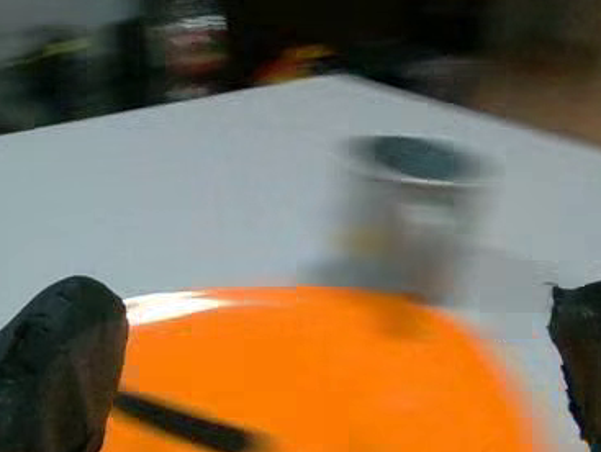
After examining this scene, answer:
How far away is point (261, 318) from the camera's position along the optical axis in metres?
0.35

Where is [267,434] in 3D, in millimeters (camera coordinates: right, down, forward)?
(-14, 88, 277)

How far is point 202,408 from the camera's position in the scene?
28.7 cm

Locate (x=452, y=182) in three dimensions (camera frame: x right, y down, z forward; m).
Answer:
(0.081, -0.023, 0.359)

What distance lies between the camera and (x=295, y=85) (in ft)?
2.81

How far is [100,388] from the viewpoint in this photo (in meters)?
0.09

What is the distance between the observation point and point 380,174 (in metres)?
0.34

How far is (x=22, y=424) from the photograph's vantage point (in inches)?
2.60

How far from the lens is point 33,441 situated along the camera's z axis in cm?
6.8

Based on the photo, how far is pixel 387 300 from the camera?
365 mm

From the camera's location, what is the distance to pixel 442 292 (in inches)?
15.20

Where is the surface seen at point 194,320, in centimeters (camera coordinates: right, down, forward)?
(-5.5, 4.9, 34.2)

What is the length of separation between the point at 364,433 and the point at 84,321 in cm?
22.1
